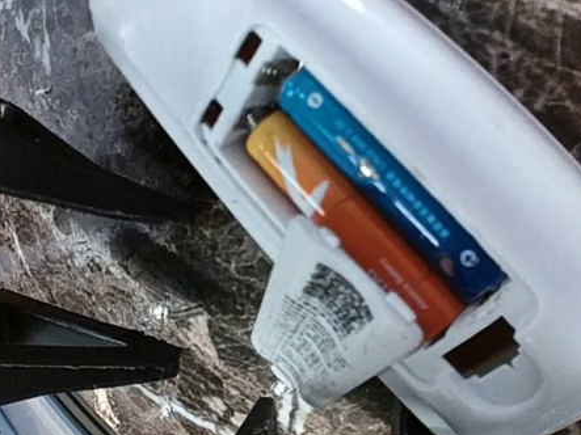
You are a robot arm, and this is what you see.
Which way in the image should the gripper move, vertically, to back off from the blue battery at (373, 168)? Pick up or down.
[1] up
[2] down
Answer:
[2] down
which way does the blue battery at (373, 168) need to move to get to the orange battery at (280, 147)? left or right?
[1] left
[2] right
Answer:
[1] left
